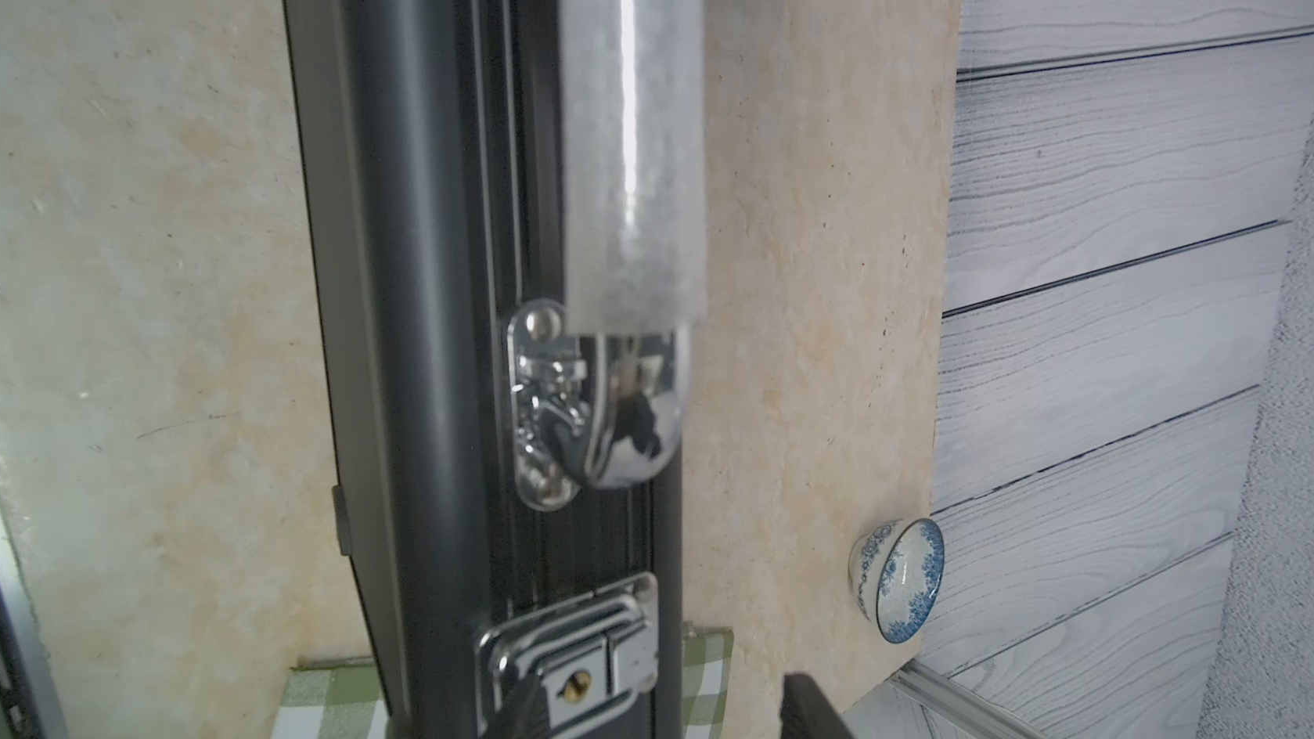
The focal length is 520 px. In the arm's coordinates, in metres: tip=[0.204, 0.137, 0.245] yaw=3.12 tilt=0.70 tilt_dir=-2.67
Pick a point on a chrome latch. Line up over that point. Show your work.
Chrome latch: at (567, 658)
Spot straight below the gripper: (652, 667)
Gap right in the image ≈ -0.016 m
Gap up in the image ≈ 0.007 m
Image right, in the arm's axes = (cos(yaw), sin(yaw)) = (cos(3.12), sin(3.12)) = (-1.000, 0.022)
Image up, in the arm's axes = (-sin(yaw), cos(yaw)) = (-0.022, -1.000)
Move = gap right · image right + gap up · image up = -0.016 · (-1.000, 0.022) + 0.007 · (-0.022, -1.000) = (0.016, -0.007) m
Goal = tip + move = (0.204, 0.137) + (0.016, -0.007) = (0.220, 0.130) m
Distance to move = √(0.016² + (-0.007)²) = 0.017 m
Lined up already (within 0.02 m)? 0.017 < 0.02, so yes
